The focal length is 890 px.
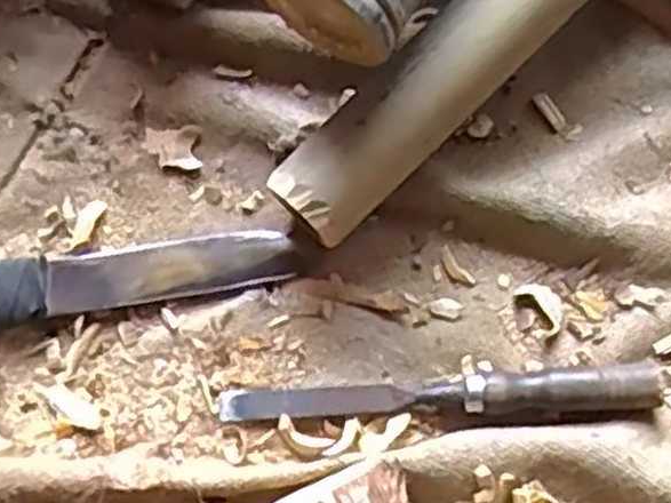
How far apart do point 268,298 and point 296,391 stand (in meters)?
0.06

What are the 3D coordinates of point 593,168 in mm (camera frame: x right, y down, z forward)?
(150, -48, 512)

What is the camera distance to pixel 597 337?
0.51 metres

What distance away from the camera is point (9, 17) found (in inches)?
21.92

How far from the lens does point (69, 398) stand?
50.6 cm

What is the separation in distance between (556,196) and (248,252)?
18.0cm

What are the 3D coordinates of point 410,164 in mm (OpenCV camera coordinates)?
(42, -49, 491)

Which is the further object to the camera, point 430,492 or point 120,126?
point 120,126

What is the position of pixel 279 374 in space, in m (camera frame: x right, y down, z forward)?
(-0.032, 0.070, 0.509)

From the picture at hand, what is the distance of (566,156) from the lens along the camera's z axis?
20.51 inches

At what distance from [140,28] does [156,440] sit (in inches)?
9.77

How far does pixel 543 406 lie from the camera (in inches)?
19.19

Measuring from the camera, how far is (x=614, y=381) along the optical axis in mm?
482

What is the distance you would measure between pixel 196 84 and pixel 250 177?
0.07 metres

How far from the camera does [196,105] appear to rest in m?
0.54

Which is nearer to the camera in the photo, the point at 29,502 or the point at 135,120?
the point at 29,502

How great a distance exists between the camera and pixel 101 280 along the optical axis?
0.51 metres

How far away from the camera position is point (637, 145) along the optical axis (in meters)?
0.52

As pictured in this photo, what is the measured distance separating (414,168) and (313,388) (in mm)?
137

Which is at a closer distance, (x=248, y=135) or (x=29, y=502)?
(x=29, y=502)

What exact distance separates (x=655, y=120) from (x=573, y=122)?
4.8 cm
